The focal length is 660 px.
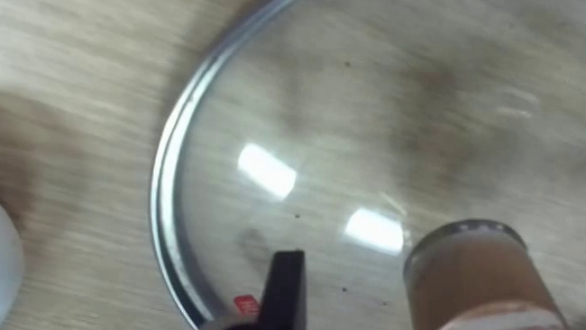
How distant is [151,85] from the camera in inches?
7.35

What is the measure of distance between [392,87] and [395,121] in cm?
1.1

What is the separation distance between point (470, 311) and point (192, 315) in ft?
0.323

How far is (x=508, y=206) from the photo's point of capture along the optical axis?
0.209m

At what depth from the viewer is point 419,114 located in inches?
7.54

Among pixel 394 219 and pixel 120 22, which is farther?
pixel 394 219

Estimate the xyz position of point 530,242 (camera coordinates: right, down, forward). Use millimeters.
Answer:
(81, 26, 217)

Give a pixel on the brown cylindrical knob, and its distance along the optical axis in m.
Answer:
(489, 319), 0.163 m

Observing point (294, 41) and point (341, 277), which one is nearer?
point (294, 41)

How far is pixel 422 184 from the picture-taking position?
0.670 ft

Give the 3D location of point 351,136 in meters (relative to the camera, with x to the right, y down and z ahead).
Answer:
(0.017, -0.008, 0.195)

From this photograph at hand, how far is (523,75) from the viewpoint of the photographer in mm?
185

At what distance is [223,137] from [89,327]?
0.294 ft

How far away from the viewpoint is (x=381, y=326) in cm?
23.7

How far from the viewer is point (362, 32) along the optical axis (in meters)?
0.179

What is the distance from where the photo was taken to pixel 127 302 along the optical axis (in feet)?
0.749

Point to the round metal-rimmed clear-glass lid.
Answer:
[474,103]

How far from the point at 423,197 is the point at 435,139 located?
0.021 meters

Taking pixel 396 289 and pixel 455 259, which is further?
pixel 396 289
